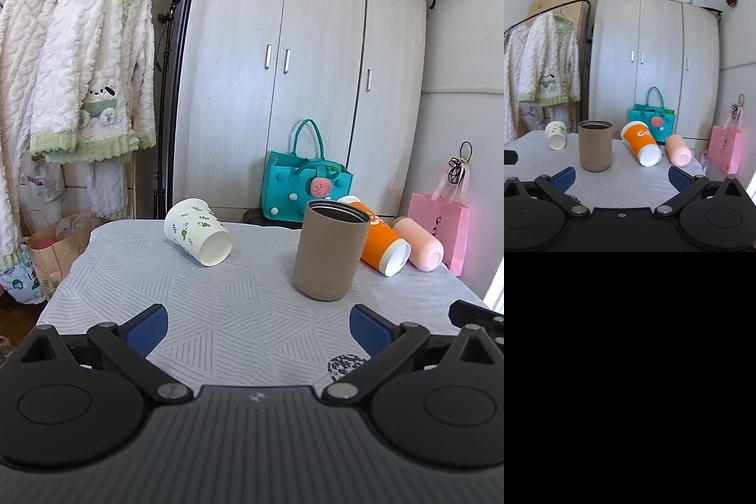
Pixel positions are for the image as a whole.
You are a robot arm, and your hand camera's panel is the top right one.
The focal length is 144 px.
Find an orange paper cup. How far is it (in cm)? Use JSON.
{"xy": [642, 143], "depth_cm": 35.2}
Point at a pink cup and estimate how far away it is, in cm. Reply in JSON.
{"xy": [678, 153], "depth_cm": 34.2}
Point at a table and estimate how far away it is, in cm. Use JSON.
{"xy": [629, 186], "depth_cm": 27.5}
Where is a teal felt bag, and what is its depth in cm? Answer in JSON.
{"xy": [652, 121], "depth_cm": 87.4}
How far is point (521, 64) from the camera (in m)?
0.60
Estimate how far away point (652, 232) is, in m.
0.04
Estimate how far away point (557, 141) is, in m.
0.38
